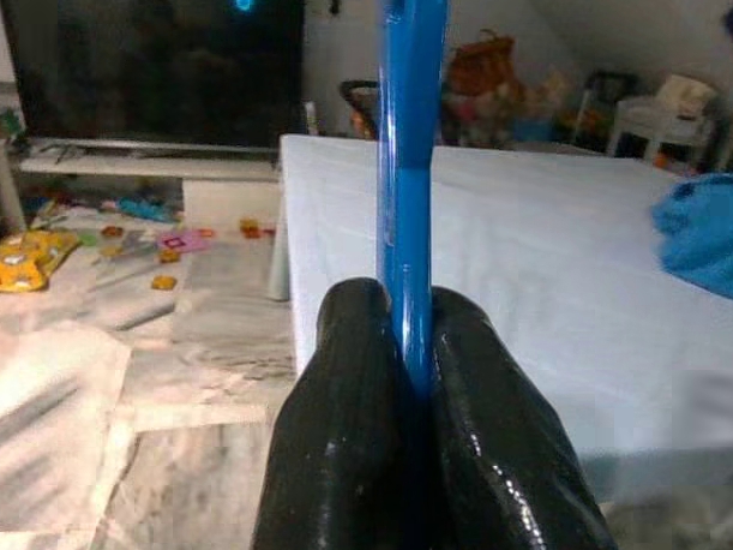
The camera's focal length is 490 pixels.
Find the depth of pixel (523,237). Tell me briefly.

20.9 inches.

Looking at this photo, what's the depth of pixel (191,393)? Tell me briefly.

48.8 inches, roughly.

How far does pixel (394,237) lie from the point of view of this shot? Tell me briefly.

3.3 inches, roughly.

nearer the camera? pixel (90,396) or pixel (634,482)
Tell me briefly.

pixel (634,482)

